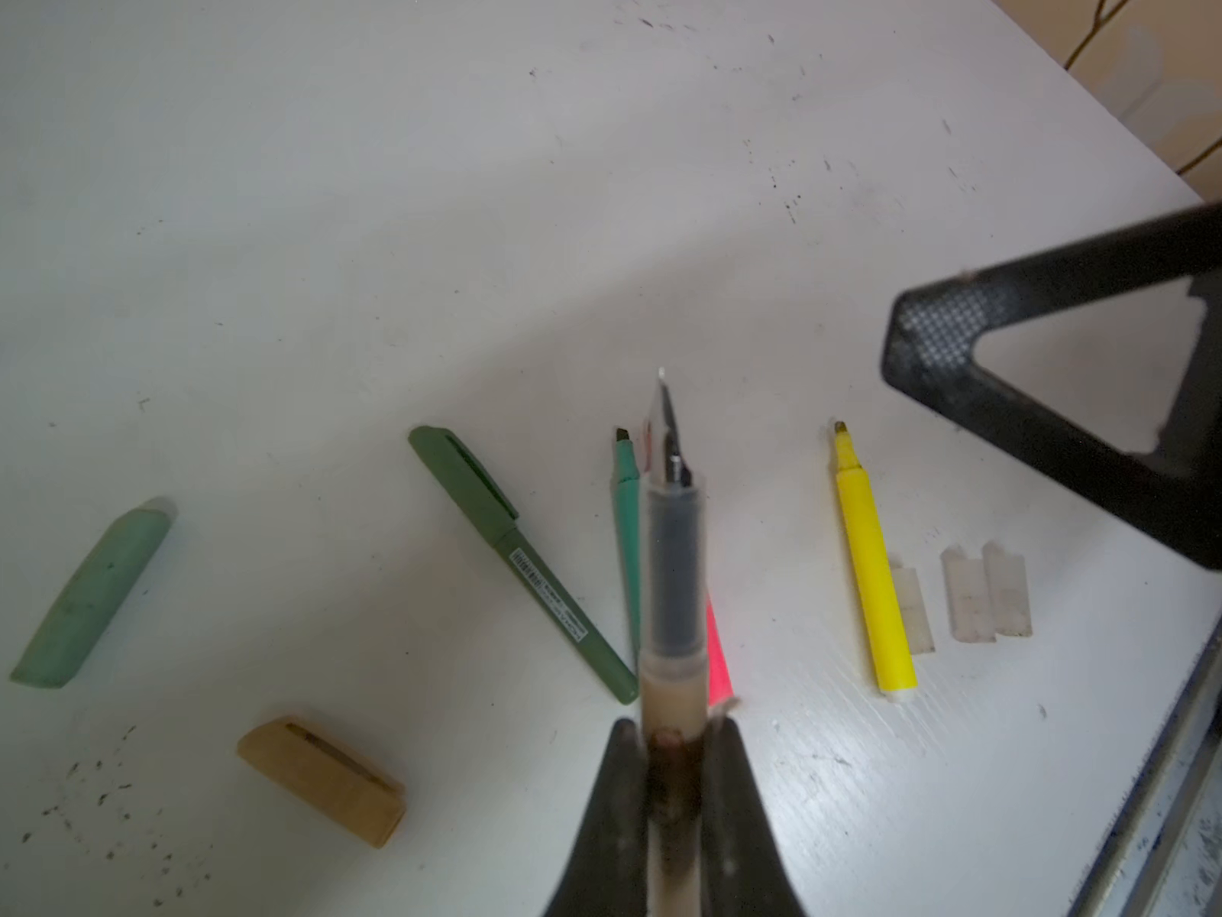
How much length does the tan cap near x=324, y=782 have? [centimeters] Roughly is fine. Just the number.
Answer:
6
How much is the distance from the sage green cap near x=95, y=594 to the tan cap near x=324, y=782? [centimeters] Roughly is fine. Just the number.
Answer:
10
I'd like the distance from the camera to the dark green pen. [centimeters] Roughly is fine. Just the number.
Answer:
20
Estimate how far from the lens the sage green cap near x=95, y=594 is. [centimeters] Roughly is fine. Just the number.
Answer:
17
